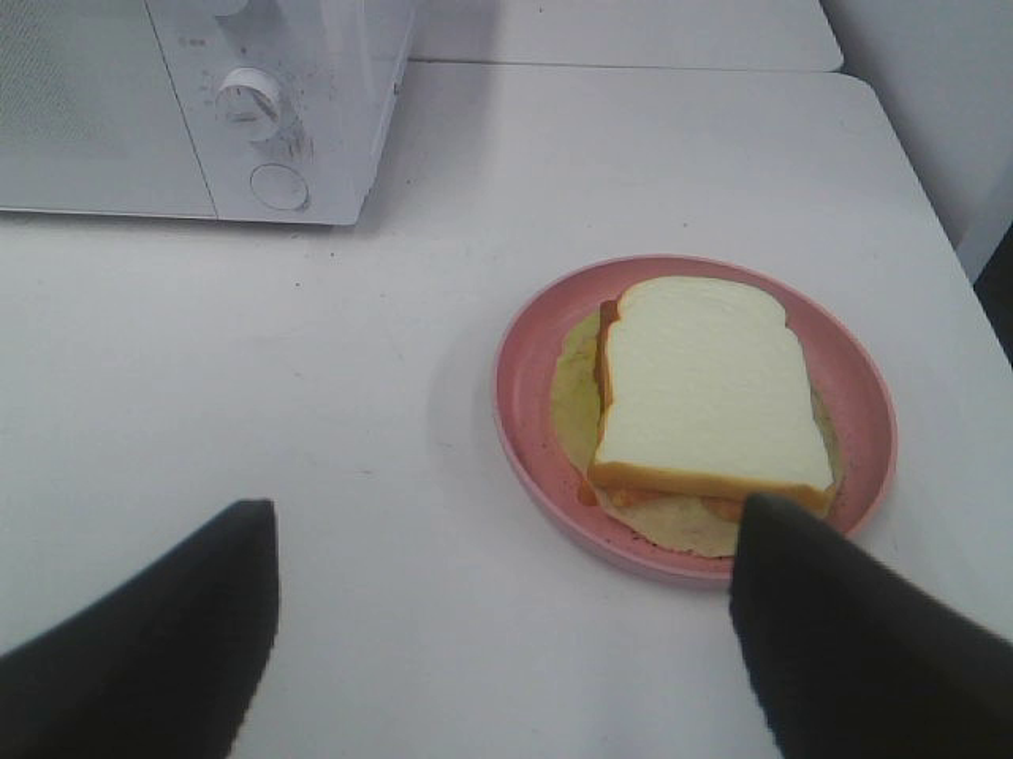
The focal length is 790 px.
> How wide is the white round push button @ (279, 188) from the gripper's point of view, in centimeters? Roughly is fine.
4
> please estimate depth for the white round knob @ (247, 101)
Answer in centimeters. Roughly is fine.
44
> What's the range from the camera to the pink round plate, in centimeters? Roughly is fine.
44
